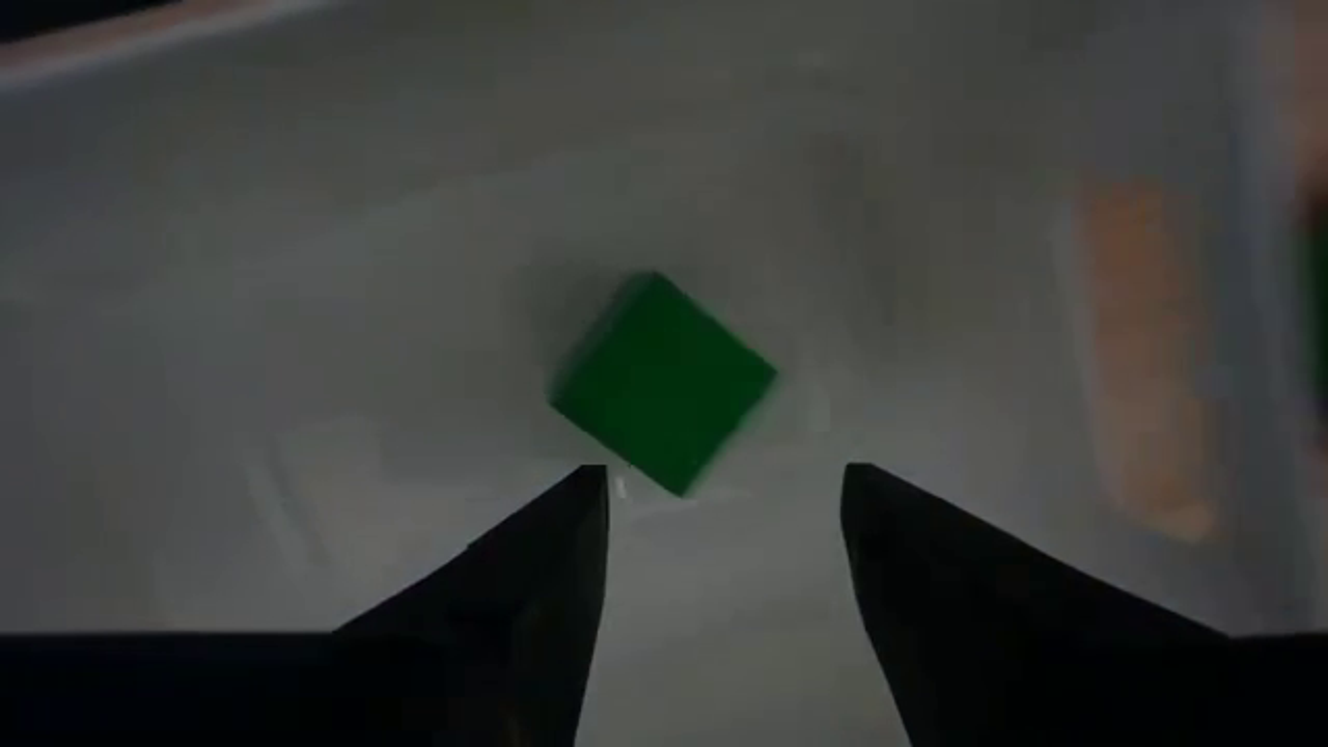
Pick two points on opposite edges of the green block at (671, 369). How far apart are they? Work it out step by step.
Real span ≈ 2.9 cm
Edge pixels: (610, 447), (712, 318)
Apparent span = √((712 - 610)² + (447 - 318)²) = 164 px
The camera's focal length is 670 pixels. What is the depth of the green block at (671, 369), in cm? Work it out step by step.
Depth = focal length × real span / apparent span = 670 × 2.9 / 164 = 11.8 cm
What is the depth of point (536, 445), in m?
0.15
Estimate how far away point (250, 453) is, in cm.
14.3
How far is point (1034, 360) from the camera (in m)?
0.16
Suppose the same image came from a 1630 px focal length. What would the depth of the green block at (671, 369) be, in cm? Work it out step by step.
Depth = focal length × real span / apparent span = 1630 × 2.9 / 164 = 28.8 cm
